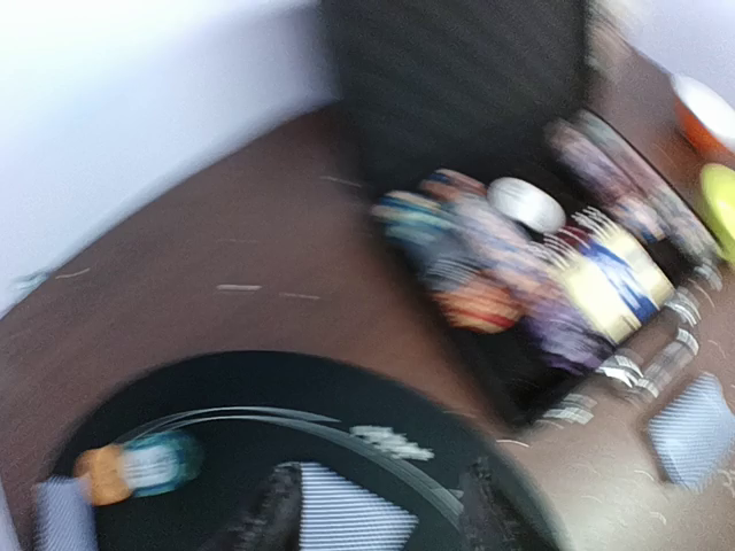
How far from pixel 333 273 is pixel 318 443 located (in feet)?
0.443

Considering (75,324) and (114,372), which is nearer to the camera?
(114,372)

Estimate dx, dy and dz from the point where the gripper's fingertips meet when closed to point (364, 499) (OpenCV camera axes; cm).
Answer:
(-1.0, 9.3, 14.2)

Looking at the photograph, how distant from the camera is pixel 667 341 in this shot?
0.273 m

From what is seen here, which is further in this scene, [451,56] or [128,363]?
[128,363]

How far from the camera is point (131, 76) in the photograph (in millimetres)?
279

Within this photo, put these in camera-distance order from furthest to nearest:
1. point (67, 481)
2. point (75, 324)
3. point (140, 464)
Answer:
point (75, 324) → point (67, 481) → point (140, 464)

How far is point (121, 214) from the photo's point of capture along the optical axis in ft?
1.181

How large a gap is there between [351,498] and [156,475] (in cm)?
13.3

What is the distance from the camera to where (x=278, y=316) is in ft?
0.983

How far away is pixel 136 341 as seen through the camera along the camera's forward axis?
0.293 meters

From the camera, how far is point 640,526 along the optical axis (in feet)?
0.690

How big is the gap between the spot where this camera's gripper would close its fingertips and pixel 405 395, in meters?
0.176

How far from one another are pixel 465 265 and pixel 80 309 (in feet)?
1.200

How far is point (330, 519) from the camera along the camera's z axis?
0.752 feet

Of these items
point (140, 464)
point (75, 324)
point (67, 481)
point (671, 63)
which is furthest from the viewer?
point (671, 63)

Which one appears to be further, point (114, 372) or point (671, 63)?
point (671, 63)

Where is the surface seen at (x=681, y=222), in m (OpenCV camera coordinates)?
(0.281, -0.060, 0.279)

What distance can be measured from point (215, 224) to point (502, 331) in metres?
0.272

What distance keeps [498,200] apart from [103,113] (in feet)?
1.282

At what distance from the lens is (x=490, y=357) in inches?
10.54

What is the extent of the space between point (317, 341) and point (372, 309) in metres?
0.049

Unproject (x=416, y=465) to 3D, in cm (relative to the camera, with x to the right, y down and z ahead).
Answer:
(2.6, 12.3, 24.5)

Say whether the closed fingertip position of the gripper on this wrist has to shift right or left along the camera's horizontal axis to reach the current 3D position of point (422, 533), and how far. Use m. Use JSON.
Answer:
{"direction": "right", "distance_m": 0.028}

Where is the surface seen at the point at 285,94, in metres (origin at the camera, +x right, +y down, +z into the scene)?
(-0.110, -0.226, 0.409)

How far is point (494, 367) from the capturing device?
26.4cm

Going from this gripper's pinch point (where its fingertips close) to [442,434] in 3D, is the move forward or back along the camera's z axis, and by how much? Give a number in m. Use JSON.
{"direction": "forward", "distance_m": 0.160}
